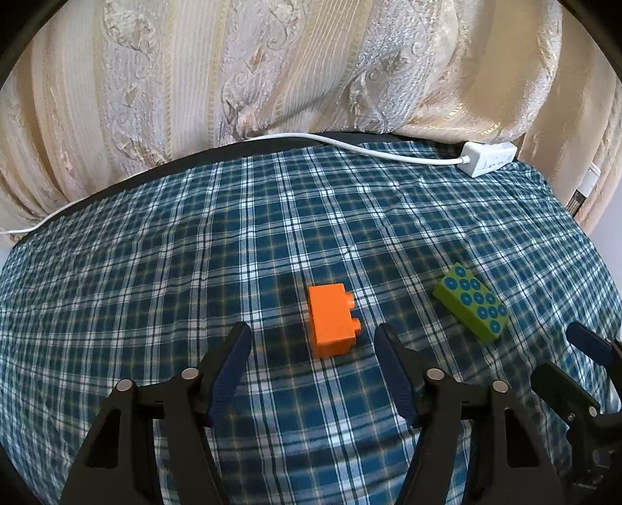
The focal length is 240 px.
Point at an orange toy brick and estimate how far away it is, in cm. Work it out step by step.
Location: (335, 328)
Endpoints: (310, 322), (355, 318)
Size in the image = sqrt((355 - 310)^2 + (322 - 318)^2) = 45 px
Real size ≈ 2.3 cm
Distance from the camera = focal length * real size / size in the image = 240 * 2.3 / 45 = 12.3 cm
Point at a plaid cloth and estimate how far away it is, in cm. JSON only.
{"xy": [137, 282], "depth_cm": 16.2}
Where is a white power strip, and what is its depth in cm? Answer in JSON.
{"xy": [486, 158], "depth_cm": 24.3}
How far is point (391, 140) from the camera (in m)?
0.30
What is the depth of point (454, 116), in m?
0.26
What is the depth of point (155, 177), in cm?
26.2
